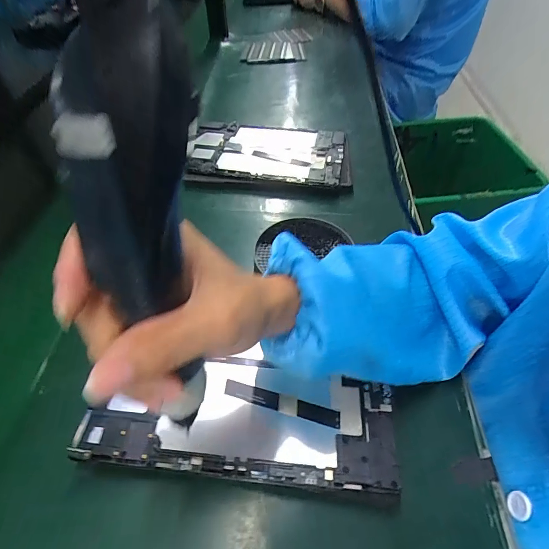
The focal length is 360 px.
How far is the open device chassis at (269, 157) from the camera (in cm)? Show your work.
Endpoints: (188, 150), (349, 161)
Real size ≈ 24.9 cm
Apparent size = √((349 − 188)² + (161 − 150)²) = 161 px
Depth = focal length × real size ÷ apparent size = 360 × 24.9 ÷ 161 = 55.7 cm
